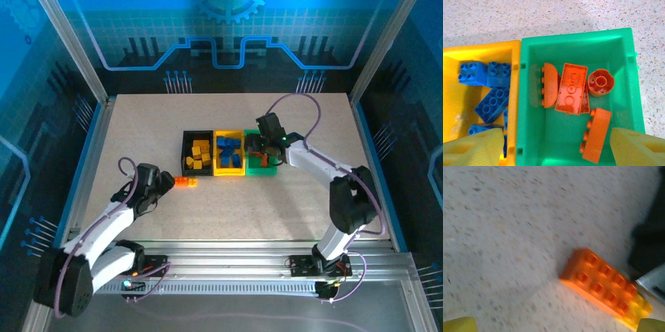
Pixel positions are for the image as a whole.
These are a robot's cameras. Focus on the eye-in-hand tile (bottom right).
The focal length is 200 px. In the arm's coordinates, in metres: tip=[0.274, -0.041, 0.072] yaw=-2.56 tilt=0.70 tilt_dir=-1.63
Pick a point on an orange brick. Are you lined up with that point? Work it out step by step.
Orange brick: pixel (596, 283)
Going straight down, the gripper lands at: (518, 305)
Gap right in the picture ~ 0.056 m
Gap up in the picture ~ 0.017 m
Picture right, in the arm's axes = (cos(yaw), sin(yaw)) = (cos(-2.56), sin(-2.56)) = (-0.836, -0.549)
Picture up, in the arm's axes = (-sin(yaw), cos(yaw)) = (0.549, -0.836)
Move = gap right * picture right + gap up * picture up = 0.056 * (-0.836, -0.549) + 0.017 * (0.549, -0.836) = (-0.037, -0.045) m
Target = tip + move = (0.274, -0.041) + (-0.037, -0.045) = (0.237, -0.086) m
Distance to move = sqrt((-0.037)**2 + (-0.045)**2) = 0.058 m
Lined up (within 0.02 m)? 0.058 >= 0.02, so no
